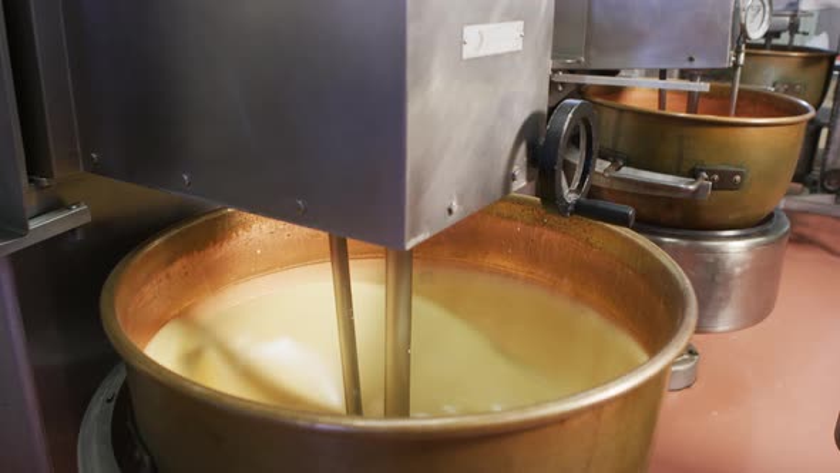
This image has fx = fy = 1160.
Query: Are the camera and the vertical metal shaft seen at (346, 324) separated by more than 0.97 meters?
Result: Yes
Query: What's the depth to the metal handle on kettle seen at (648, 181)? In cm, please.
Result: Approximately 234.8 centimeters
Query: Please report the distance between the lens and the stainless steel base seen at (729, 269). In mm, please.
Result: Approximately 2615 millimeters
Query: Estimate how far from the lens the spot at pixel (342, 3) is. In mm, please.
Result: Approximately 1240 millimeters
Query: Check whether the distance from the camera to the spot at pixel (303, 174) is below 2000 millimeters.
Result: Yes
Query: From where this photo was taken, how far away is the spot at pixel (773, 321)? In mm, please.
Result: Approximately 2750 millimeters
